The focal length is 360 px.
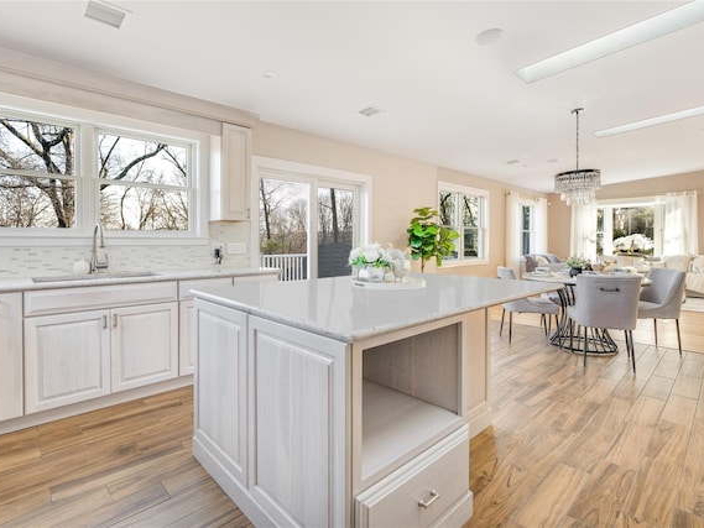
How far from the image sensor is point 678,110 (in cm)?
396

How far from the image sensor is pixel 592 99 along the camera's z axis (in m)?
3.59

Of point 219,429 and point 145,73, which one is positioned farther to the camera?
point 145,73

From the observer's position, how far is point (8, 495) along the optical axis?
162 centimetres

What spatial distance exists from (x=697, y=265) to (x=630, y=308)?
6.08 m

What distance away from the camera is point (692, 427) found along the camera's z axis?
91.9 inches

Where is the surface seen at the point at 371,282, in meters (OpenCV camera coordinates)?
(0.11, 0.11, 2.05)

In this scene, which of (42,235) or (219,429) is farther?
(42,235)

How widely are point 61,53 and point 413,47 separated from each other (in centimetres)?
248

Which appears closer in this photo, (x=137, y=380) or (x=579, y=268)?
(x=137, y=380)

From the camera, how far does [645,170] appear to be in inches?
291

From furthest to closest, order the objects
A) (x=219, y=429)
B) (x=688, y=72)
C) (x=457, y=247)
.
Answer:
(x=457, y=247)
(x=688, y=72)
(x=219, y=429)

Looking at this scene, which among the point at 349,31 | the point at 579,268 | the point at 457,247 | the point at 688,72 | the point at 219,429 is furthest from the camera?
the point at 457,247

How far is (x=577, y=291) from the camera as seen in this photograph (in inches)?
137

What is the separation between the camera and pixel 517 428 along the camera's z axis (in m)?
2.30

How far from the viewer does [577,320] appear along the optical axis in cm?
349

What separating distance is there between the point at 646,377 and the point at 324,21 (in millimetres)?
3771

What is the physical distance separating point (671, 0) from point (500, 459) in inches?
110

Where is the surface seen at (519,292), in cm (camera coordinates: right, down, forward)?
(80, 14, 176)

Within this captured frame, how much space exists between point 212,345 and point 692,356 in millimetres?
4600

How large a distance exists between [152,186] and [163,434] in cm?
220

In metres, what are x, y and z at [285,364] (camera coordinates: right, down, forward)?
(-0.24, 0.36, 1.28)

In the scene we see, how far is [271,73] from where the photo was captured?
289 centimetres
